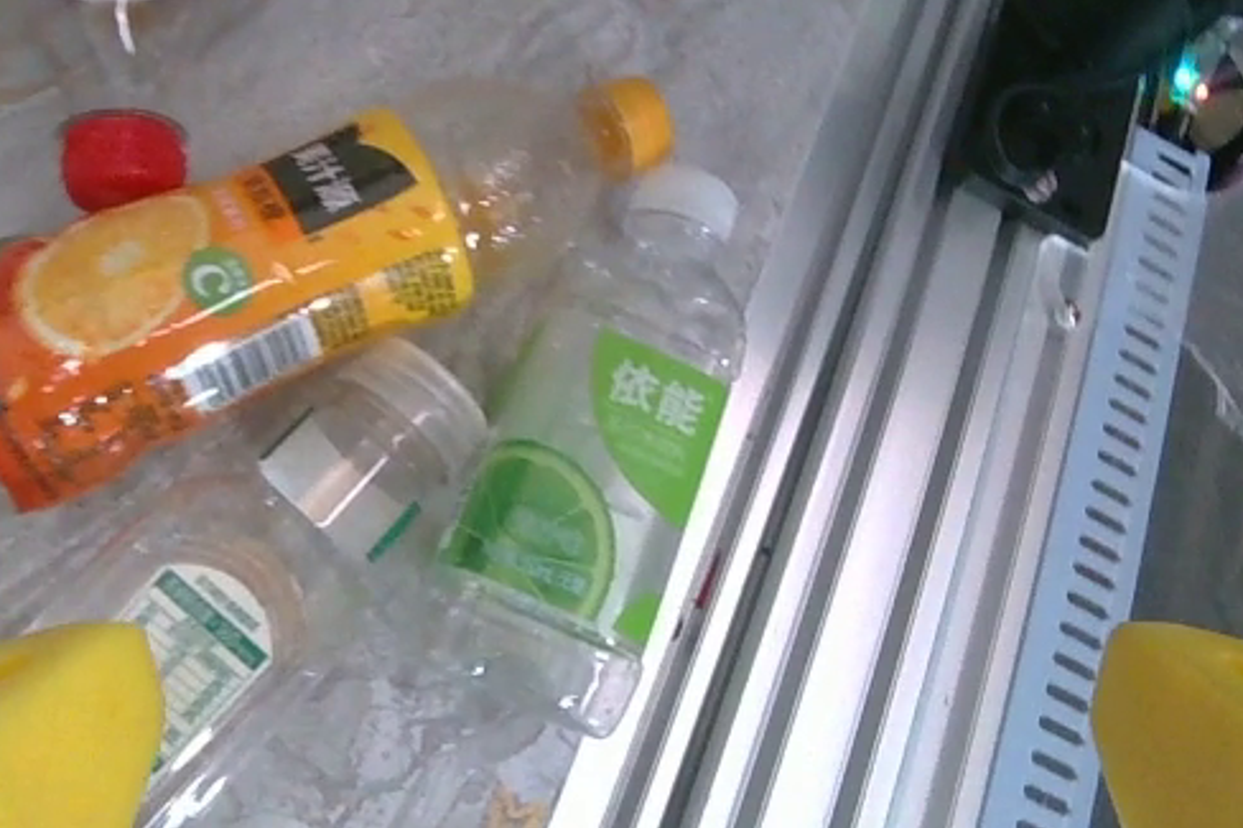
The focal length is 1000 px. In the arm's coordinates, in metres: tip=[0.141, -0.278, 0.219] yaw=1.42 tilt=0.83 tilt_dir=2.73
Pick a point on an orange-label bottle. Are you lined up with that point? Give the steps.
Orange-label bottle: at (80, 347)
Where the gripper would land if lowered vertically: (426, 671)
Gap right in the picture ~ -0.086 m
Gap up in the picture ~ 0.068 m
Picture right, in the arm's axes = (cos(yaw), sin(yaw)) = (cos(1.42), sin(1.42)) = (0.150, 0.989)
Picture up, in the arm's axes = (-sin(yaw), cos(yaw)) = (-0.989, 0.150)
Move = gap right * picture right + gap up * picture up = -0.086 * (0.150, 0.989) + 0.068 * (-0.989, 0.150) = (-0.080, -0.075) m
Goal = tip + move = (0.141, -0.278) + (-0.080, -0.075) = (0.061, -0.353) m
Length of the move = sqrt((-0.080)**2 + (-0.075)**2) = 0.110 m
Lined up (within 0.02 m)? 0.110 >= 0.02, so no
